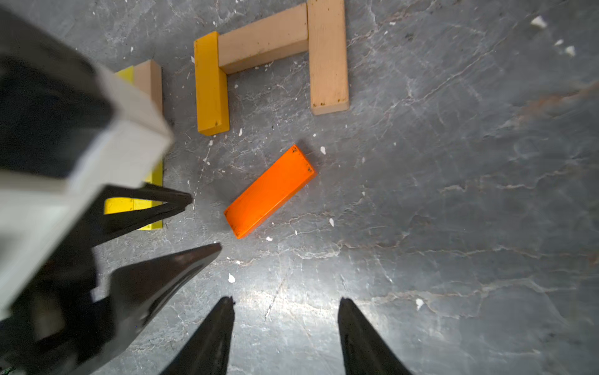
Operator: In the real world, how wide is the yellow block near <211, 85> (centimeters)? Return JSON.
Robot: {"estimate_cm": 3.2}
